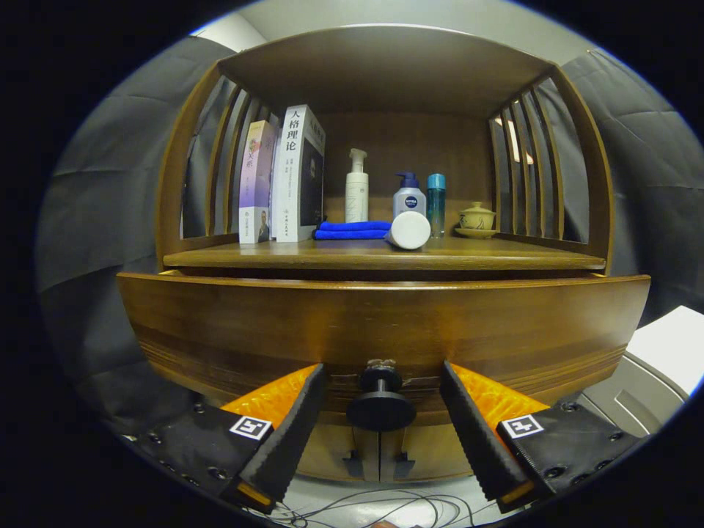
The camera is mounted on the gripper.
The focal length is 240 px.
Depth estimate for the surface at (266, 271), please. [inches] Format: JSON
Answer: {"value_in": 8.0}
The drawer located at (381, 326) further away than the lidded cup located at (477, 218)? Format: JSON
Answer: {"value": false}
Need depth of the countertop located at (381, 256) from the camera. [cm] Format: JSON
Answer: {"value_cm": 19.0}
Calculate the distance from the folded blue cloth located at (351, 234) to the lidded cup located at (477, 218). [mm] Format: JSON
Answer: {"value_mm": 240}
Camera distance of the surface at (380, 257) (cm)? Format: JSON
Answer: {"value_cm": 18.9}
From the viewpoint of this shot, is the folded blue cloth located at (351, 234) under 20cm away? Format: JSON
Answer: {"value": false}
